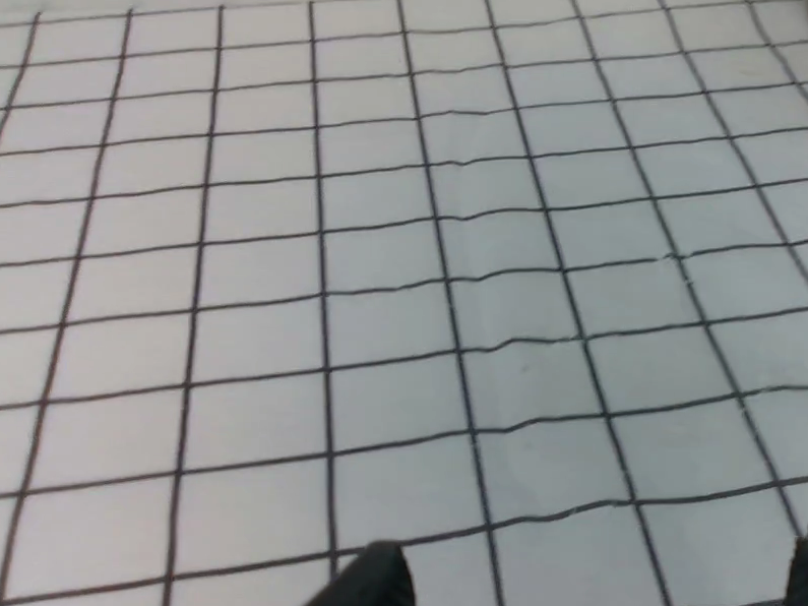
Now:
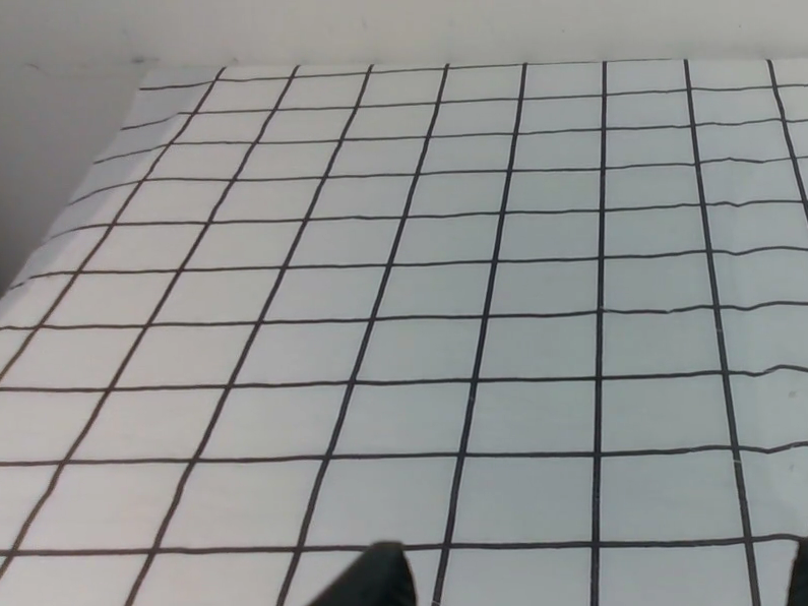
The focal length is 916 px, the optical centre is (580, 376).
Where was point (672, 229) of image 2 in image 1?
[396, 195]
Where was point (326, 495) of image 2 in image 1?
[19, 544]
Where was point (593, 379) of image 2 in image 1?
[320, 372]
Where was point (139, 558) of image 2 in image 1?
out of view
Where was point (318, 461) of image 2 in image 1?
[6, 504]
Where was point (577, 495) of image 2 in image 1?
[310, 503]
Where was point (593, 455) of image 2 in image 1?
[325, 456]
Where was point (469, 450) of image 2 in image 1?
[186, 467]
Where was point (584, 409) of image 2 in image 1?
[313, 406]
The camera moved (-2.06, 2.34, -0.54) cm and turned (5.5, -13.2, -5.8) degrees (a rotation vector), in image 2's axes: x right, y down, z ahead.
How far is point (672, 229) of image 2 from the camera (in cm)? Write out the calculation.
In image 1: (396, 195)
Lens distortion: small
Corrected for the turn = (396, 195) rotated by (-5.5, 13.2, 5.8) degrees = (625, 281)
Disparity in y = 281 − 229 = 52 px
Pixels from centre = 281 − 376 = -95 px
Depth = (focal length × move down − pixels from centre × move ahead) ÷ disparity = (916 × 2.34 − (-95) × (-0.54)) ÷ 52 = (2143.44 − 51.3) ÷ 52 = 2092.14 ÷ 52 = 40.2 cm
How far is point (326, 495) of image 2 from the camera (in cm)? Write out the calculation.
In image 1: (19, 544)
Lens distortion: small
Corrected for the turn = (19, 544) rotated by (-5.5, 13.2, 5.8) degrees = (253, 571)
Disparity in y = 571 − 495 = 76 px
Pixels from centre = 571 − 376 = 195 px
Depth = (focal length × move down − pixels from centre × move ahead) ÷ disparity = (916 × 2.34 − 195 × (-0.54)) ÷ 76 = (2143.44 − (-105.3)) ÷ 76 = 2248.74 ÷ 76 = 29.6 cm
